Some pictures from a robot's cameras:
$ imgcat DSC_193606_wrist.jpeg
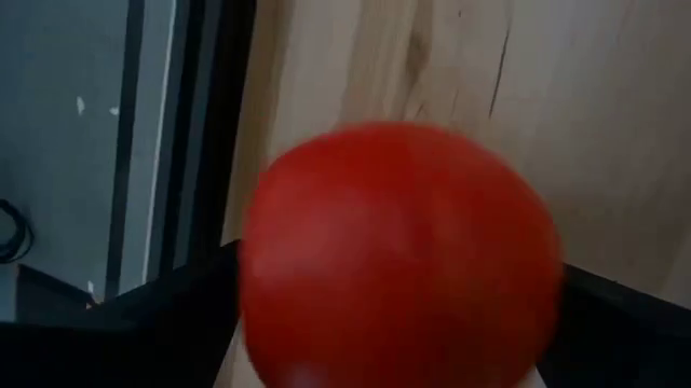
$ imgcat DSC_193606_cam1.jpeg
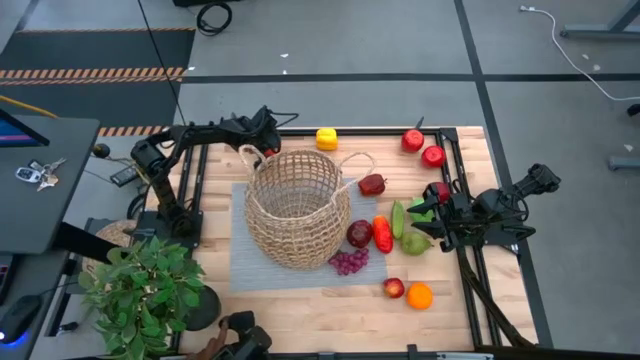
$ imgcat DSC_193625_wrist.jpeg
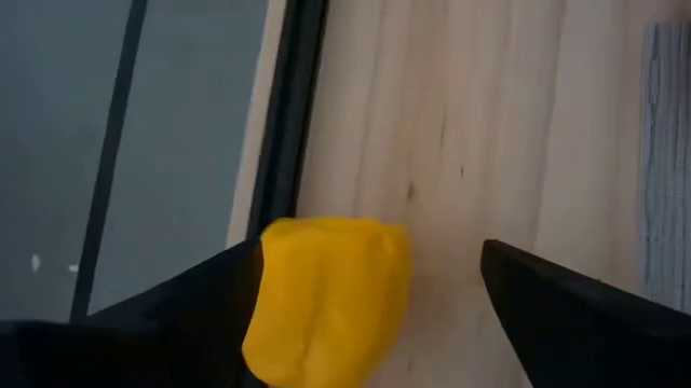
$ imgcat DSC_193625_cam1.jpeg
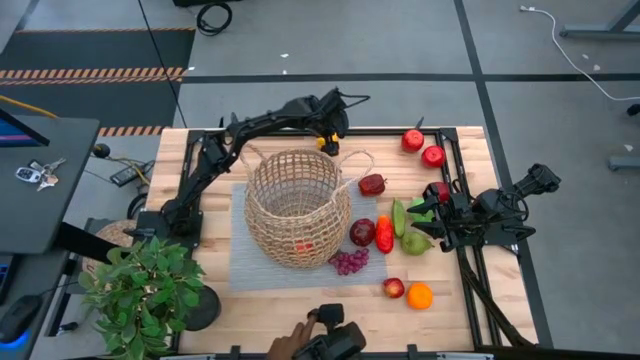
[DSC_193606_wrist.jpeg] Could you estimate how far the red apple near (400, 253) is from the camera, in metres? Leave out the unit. 0.064
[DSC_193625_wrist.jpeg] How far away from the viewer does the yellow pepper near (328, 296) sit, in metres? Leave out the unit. 0.132
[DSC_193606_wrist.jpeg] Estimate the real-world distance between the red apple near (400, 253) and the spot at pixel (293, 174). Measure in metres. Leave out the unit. 0.029
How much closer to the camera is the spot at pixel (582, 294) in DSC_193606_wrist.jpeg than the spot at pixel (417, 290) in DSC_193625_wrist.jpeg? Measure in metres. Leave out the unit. 0.112
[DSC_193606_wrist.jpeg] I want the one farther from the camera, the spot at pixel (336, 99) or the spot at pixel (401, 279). spot at pixel (336, 99)
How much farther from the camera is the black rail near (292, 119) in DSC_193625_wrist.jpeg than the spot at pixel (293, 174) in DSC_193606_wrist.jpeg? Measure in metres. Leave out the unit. 0.125
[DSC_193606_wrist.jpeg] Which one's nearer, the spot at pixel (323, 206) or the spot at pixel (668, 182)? spot at pixel (323, 206)
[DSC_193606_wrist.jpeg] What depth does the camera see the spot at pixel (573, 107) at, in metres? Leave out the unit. 0.102
